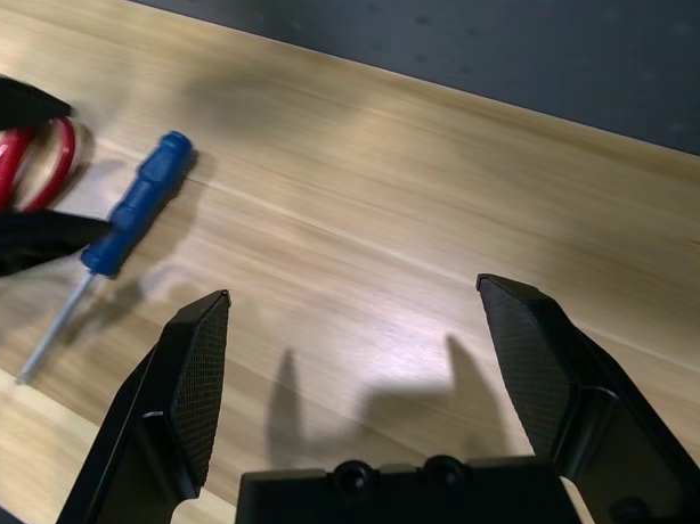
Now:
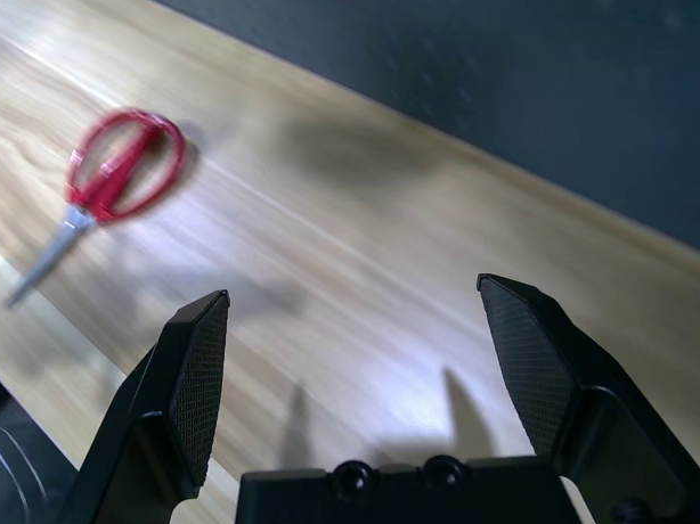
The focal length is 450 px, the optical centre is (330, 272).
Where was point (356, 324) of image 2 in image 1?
[303, 290]
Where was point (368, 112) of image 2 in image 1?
[274, 53]
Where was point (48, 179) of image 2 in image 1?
out of view
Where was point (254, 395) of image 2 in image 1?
hidden
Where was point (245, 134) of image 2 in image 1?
[141, 104]
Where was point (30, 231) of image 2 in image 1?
out of view
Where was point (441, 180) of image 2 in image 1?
[368, 115]
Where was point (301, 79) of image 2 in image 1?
[192, 29]
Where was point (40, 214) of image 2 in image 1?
out of view
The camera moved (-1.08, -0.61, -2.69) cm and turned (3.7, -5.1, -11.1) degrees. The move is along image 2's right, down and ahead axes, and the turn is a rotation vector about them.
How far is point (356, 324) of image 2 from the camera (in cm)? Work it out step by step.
Match in image 1: (303, 290)
Lens distortion: small
Corrected for the turn = (303, 290) rotated by (-3.7, 5.1, 11.1) degrees = (337, 317)
Disparity in x = 337 - 356 = -19 px
Pixels from centre = 337 - 330 = 7 px
Depth = (focal length · move right - pixels from centre · move ahead) / disparity = (450 · (-1.08) - 7 · (-2.69)) / (-19) = (-486 - (-18.83)) / (-19) = -467.17 / (-19) = 24.6 cm
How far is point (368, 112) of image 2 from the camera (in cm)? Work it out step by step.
Match in image 1: (274, 53)
Lens distortion: small
Corrected for the turn = (274, 53) rotated by (-3.7, 5.1, 11.1) degrees = (354, 86)
Disparity in y = 86 - 112 = -26 px
Pixels from centre = 86 - 272 = -186 px
Depth = (focal length · move down - pixels from centre · move ahead) / disparity = (450 · (-0.61) - (-186) · (-2.69)) / (-26) = (-274.5 - 500.34) / (-26) = -774.84 / (-26) = 29.8 cm
